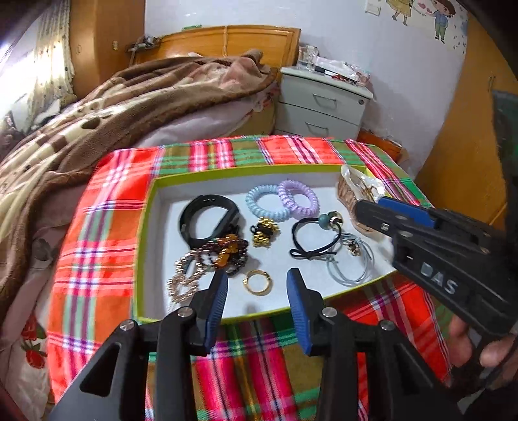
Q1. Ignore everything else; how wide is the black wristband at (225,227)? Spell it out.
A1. Six centimetres

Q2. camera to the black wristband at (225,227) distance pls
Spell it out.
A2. Seventeen centimetres

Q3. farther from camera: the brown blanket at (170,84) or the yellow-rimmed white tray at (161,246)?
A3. The brown blanket

